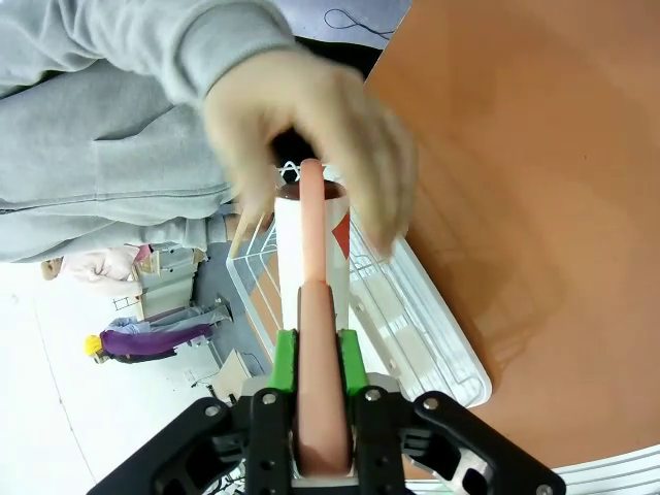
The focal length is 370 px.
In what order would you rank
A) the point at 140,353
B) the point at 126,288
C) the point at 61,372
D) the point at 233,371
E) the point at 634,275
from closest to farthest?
1. the point at 634,275
2. the point at 233,371
3. the point at 126,288
4. the point at 140,353
5. the point at 61,372

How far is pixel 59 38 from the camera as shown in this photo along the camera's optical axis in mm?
295

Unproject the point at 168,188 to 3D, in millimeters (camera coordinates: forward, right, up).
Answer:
(583, -272, 113)

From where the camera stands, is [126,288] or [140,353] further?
[140,353]

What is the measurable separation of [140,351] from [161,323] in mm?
523

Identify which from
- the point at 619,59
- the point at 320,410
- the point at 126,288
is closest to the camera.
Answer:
the point at 320,410

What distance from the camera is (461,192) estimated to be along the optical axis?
427mm

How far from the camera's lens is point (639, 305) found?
0.279 metres

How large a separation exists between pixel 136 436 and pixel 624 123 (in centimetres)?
580.4

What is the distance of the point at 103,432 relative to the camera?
4.219 metres

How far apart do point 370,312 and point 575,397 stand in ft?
0.915

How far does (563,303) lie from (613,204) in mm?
124

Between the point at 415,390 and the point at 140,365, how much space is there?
557.2 cm

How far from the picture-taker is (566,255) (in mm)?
337

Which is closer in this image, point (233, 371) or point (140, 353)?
point (233, 371)

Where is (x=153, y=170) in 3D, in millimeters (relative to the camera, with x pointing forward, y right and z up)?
(543, -284, 135)

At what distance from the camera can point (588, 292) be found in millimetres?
326

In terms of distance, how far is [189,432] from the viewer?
0.091 meters

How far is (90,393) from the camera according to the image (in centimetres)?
441.7

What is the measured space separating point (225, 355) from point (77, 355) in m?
2.385

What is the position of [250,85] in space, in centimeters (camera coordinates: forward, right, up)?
(23.8, -5.6, 11.8)

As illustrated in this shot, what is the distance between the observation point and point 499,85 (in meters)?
0.342

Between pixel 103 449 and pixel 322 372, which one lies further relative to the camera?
pixel 103 449
